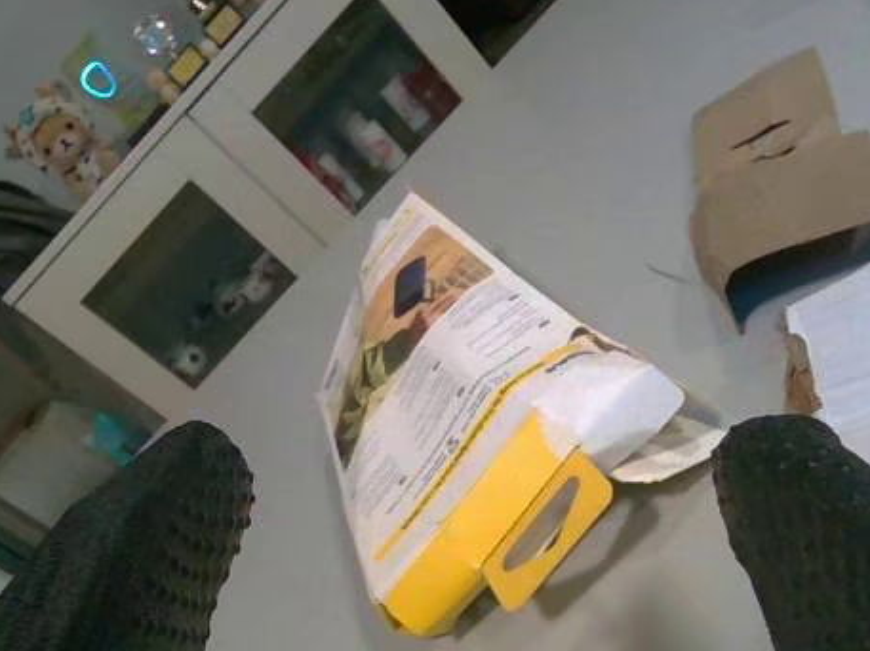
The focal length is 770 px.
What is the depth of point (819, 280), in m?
0.218
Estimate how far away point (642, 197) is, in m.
0.326
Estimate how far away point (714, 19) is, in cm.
39.1
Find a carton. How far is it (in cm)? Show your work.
Location: (465, 396)
Edge pixels: (367, 590), (566, 311)
Apparent size = sqrt((566 - 367)^2 + (590 - 311)^2) = 343 px
Real size: about 10.4 cm
Depth = focal length * real size / apparent size = 770 * 10.4 / 343 = 23.3 cm
